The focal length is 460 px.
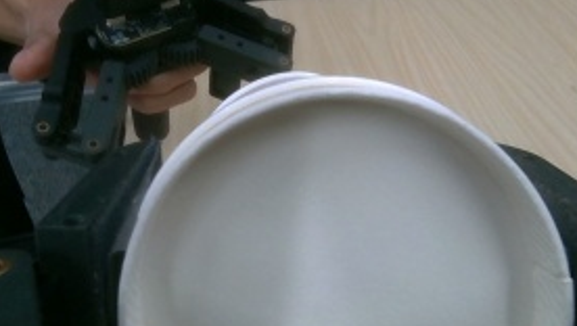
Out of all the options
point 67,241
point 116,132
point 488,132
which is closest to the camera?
point 67,241

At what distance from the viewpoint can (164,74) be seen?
24.4 centimetres

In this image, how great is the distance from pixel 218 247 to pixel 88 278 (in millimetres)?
20

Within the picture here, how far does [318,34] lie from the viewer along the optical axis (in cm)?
44.6

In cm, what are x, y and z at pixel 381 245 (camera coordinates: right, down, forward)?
(1.5, 1.3, 7.6)

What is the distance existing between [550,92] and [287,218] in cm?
39.9

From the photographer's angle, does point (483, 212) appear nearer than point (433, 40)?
Yes

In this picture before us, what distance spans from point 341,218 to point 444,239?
0.02m

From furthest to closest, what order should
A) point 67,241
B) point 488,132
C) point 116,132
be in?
point 488,132, point 116,132, point 67,241

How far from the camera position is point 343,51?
43.1 cm

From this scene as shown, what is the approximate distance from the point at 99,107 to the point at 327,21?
1.032 feet

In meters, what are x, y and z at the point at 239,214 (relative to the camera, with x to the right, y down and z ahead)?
(-0.008, 0.008, 0.073)

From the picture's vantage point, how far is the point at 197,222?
72mm

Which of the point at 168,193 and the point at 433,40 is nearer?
the point at 168,193

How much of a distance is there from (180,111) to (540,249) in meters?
0.34

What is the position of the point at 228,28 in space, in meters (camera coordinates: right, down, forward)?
(-0.031, -0.071, 0.235)

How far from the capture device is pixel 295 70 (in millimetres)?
415

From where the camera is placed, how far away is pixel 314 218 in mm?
74

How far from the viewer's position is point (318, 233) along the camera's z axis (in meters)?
0.07

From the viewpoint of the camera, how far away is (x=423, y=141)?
73mm

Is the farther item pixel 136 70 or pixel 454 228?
pixel 136 70

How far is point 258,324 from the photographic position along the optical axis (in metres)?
0.08

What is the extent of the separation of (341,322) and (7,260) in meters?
0.05
